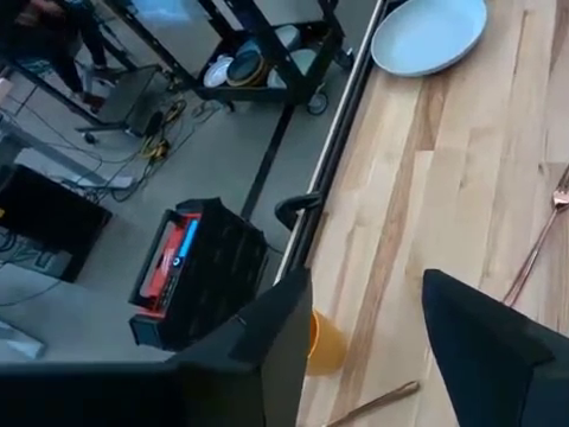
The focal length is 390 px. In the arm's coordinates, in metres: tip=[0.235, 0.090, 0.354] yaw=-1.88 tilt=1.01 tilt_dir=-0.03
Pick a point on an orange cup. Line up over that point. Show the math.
Orange cup: at (327, 342)
Where the gripper would land: (489, 423)
Offset right in the picture ≈ -0.147 m
Offset up in the picture ≈ 0.080 m
Picture right, in the arm's axes = (cos(yaw), sin(yaw)) = (cos(-1.88), sin(-1.88)) = (-0.304, -0.953)
Picture up, in the arm's axes = (-sin(yaw), cos(yaw)) = (0.953, -0.304)
Move = offset right * picture right + offset up * picture up = -0.147 * (-0.304, -0.953) + 0.080 * (0.953, -0.304) = (0.121, 0.116) m
Goal = tip + move = (0.235, 0.090) + (0.121, 0.116) = (0.356, 0.206) m
Distance to move = sqrt(0.121^2 + 0.116^2) = 0.168 m
Lined up before moving (within 0.02 m)? 0.168 >= 0.02, so no
